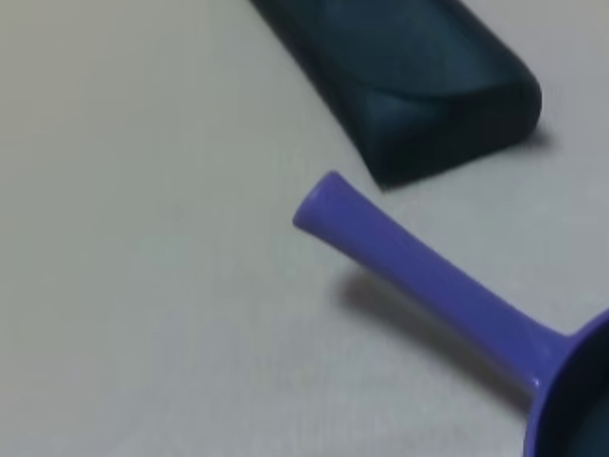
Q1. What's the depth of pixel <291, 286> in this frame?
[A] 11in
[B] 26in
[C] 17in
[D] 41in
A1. C

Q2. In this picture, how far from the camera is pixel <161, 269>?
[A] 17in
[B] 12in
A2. A

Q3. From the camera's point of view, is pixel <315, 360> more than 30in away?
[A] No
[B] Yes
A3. A

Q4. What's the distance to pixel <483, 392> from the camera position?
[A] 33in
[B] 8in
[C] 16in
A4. C

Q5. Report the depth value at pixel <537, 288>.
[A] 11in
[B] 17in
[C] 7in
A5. B

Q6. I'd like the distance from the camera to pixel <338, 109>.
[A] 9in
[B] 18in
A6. B

